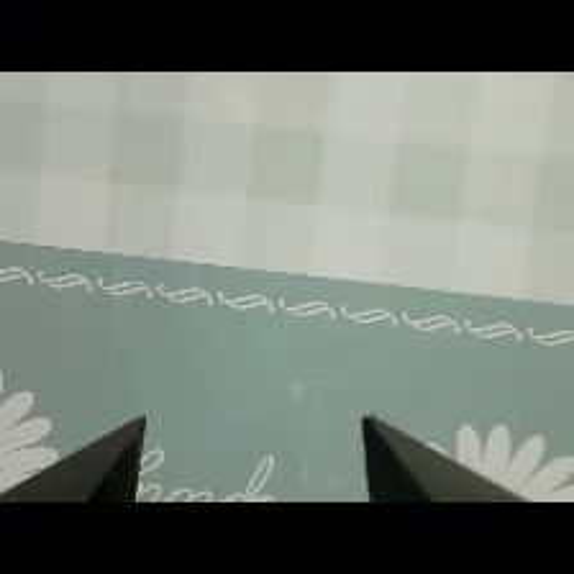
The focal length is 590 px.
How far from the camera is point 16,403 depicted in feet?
1.158

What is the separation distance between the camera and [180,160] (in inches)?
13.16

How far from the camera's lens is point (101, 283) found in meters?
0.344

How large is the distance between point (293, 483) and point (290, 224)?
0.152 m

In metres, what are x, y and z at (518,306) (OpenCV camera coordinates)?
(0.154, -0.008, 0.335)

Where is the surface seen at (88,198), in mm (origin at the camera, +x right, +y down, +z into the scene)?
(-93, -70, 339)

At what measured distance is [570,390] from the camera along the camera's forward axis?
33.9 cm

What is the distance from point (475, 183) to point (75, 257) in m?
0.232

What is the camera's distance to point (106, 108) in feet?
1.093

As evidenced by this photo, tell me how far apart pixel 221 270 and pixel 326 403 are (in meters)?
0.099

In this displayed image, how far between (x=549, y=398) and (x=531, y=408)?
0.038 feet

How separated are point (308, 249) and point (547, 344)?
147mm

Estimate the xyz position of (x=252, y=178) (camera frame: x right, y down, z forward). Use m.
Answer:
(0.002, -0.080, 0.334)

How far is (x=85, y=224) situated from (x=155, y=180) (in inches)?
1.88

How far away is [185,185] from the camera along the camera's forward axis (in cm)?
33.6

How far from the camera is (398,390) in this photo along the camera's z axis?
343 millimetres

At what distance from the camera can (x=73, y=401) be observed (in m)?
0.351

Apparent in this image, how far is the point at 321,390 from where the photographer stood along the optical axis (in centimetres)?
34.4
